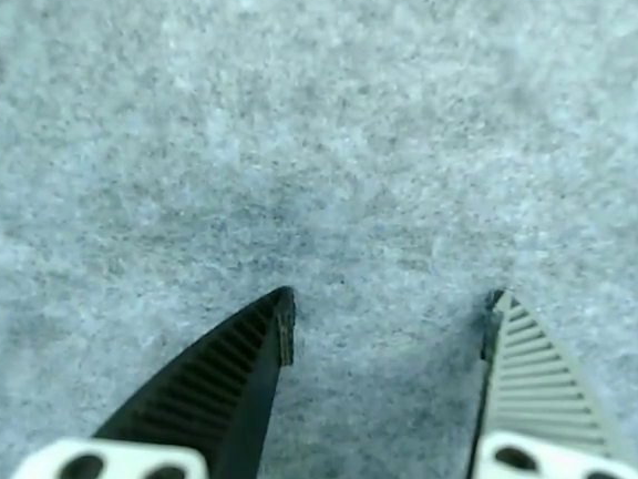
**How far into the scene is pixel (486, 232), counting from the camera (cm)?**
13.8 centimeters

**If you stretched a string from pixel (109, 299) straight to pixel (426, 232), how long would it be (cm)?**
9.7 centimeters

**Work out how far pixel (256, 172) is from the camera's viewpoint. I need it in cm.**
13.7 centimeters

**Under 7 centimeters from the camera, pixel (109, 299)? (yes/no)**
no

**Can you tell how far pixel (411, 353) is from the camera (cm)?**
14.7 centimeters

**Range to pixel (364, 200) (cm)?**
13.8 centimeters

